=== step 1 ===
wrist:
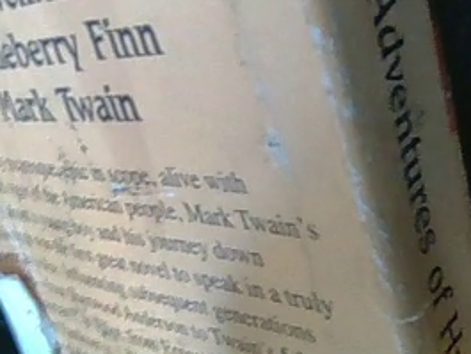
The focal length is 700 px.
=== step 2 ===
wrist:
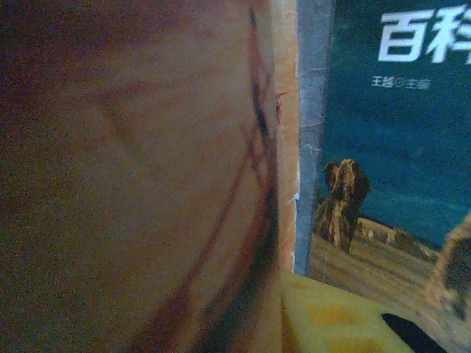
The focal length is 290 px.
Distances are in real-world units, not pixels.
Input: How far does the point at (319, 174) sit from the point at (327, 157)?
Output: 0.3 inches
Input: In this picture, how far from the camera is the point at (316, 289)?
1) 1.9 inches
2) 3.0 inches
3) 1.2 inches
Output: 2)
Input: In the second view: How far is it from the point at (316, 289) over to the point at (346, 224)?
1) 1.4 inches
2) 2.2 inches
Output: 1)
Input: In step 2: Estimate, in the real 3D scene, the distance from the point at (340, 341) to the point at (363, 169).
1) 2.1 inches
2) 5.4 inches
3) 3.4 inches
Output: 1)
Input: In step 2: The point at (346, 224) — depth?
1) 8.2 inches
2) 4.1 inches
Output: 2)
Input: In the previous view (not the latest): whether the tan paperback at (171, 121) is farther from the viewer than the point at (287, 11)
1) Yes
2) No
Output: 1)
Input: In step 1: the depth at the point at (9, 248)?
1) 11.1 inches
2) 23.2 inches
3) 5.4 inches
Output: 3)
